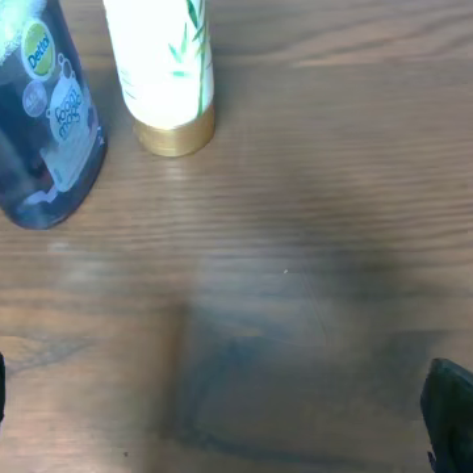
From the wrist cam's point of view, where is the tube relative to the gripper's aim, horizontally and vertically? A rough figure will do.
left by 2 cm / up by 6 cm
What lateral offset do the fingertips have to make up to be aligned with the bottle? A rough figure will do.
left by 8 cm
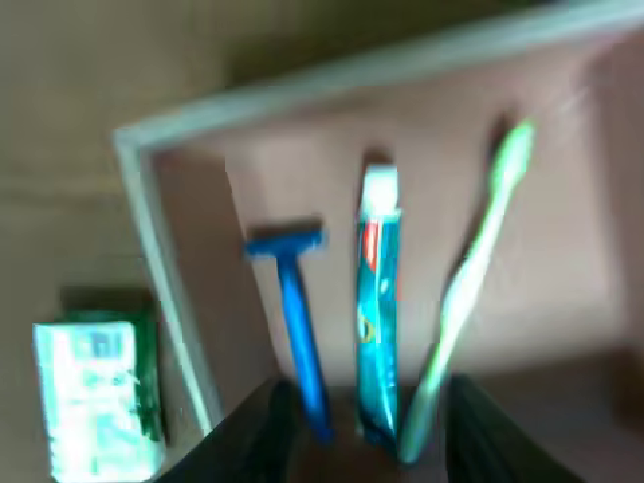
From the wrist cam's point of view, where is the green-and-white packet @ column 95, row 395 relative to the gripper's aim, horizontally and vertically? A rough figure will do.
left by 13 cm / down by 9 cm
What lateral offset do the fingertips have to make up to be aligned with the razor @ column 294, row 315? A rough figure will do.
left by 3 cm
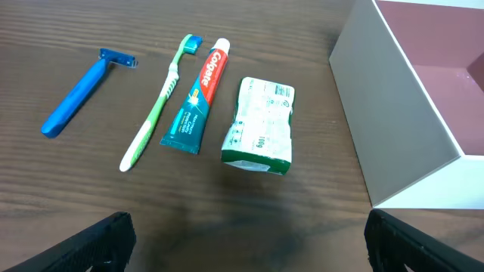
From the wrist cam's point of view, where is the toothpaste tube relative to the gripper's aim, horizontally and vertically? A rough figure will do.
left by 4 cm / up by 0 cm
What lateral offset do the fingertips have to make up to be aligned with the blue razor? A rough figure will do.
left by 16 cm
